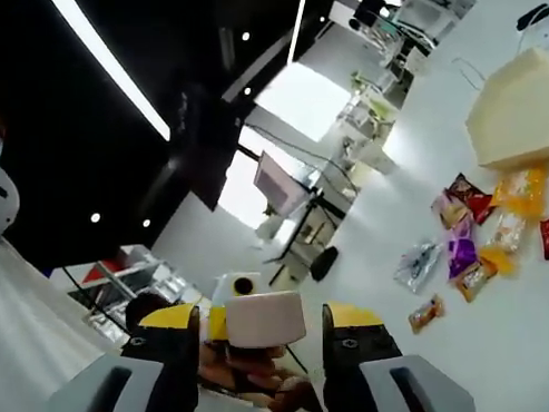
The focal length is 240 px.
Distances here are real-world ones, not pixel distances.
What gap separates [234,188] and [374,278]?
4144 millimetres

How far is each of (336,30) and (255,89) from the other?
283.8cm

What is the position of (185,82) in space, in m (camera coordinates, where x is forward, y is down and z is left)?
(0.702, -0.431, 0.309)

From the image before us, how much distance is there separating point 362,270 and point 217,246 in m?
4.118

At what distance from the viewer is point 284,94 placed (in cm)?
482.9

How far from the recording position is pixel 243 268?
426.0 cm

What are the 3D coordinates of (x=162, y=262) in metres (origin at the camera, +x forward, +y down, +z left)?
(3.256, 0.883, 1.714)

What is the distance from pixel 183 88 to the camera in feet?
2.373

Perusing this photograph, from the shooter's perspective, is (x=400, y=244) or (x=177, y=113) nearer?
(x=400, y=244)

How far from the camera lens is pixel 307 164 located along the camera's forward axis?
4742 millimetres

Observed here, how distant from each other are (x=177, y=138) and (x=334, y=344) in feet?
3.436

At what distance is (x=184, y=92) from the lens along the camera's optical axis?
0.734 metres

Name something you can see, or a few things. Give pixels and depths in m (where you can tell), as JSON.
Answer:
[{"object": "clear packet", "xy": [419, 262]}, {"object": "white table", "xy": [526, 343]}, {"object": "cream hexagonal container", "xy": [519, 107]}, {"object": "small brown packet", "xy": [425, 311], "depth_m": 0.198}]

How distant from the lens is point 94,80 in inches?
62.39

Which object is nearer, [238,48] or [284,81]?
[238,48]

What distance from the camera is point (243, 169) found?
4.400m

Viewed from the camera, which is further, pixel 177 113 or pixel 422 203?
pixel 177 113

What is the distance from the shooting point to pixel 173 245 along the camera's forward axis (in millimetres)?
4312
